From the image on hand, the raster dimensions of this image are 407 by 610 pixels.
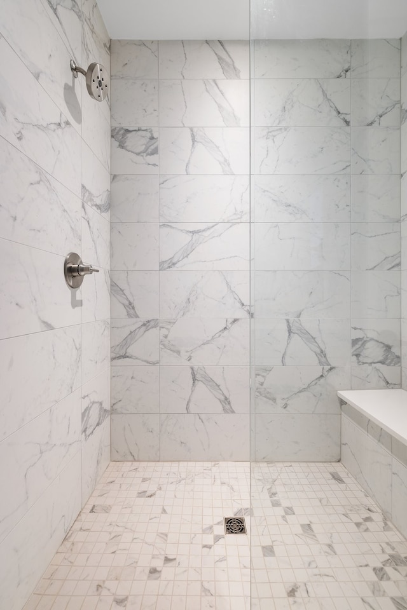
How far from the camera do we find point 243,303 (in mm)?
1964

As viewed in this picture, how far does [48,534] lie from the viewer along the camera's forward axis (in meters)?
1.19

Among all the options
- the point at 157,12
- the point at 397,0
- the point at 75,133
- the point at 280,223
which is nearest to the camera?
the point at 397,0

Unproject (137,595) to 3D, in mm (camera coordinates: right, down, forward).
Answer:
(-201, 887, 1062)

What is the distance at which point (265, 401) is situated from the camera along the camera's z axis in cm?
55

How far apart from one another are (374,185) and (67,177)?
1.33 metres

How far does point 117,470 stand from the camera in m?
1.87

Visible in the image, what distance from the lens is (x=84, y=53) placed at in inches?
61.1

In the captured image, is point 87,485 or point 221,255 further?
point 221,255

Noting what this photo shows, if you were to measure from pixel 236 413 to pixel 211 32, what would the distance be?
6.90 ft

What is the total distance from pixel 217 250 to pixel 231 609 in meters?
1.53

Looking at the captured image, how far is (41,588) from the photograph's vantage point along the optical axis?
1.10m

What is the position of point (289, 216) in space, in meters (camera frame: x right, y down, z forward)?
(0.11, -0.11, 0.45)

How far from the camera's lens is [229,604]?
1039 mm

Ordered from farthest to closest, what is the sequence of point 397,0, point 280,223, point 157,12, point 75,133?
point 157,12 → point 75,133 → point 280,223 → point 397,0

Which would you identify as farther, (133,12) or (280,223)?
(133,12)

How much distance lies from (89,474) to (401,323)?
1.67m

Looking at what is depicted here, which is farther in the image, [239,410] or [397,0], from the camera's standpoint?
[239,410]

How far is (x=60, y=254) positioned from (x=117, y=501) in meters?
1.12

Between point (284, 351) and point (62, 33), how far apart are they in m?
1.53

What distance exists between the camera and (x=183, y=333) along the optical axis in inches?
77.5

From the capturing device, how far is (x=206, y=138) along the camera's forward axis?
1954 mm

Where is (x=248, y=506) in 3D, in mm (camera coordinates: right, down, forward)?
(197, 883, 1524)
